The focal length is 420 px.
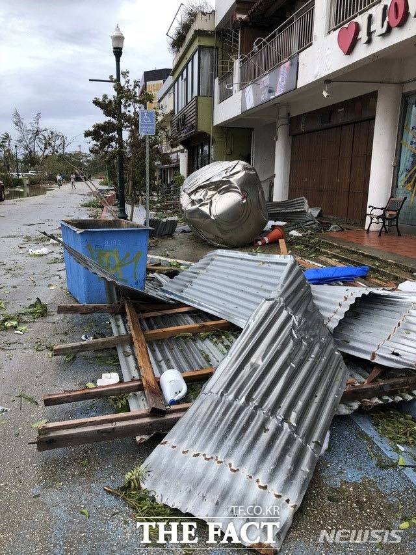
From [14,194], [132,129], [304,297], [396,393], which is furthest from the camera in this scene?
[14,194]

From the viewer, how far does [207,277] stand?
16.7 ft

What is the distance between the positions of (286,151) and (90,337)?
13.7m

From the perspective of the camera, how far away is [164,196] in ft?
76.8

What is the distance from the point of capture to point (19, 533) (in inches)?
80.2

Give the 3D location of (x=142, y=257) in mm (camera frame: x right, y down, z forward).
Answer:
(-856, -264, 5500)

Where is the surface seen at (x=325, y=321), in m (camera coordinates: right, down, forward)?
(1.01, 0.37, 3.58)

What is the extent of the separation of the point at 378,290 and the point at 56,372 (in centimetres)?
303

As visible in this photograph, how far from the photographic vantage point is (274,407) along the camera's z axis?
8.31ft

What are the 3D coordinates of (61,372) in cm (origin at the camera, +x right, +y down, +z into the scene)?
(-131, 85, 375)

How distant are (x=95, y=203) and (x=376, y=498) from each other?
22866mm

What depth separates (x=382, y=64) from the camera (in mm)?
9773

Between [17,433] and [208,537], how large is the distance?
154cm

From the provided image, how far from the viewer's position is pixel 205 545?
200 centimetres

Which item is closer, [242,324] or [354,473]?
[354,473]

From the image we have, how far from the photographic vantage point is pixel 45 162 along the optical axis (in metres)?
71.6

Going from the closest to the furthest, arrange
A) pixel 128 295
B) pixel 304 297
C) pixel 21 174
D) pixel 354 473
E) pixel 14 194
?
pixel 354 473 < pixel 304 297 < pixel 128 295 < pixel 14 194 < pixel 21 174

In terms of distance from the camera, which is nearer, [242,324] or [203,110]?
[242,324]

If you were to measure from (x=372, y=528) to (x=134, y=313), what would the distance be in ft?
9.27

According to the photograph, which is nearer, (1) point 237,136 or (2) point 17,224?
(2) point 17,224

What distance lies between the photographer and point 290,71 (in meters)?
11.5

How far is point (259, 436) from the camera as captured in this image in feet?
7.75

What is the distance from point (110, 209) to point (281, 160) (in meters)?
8.17
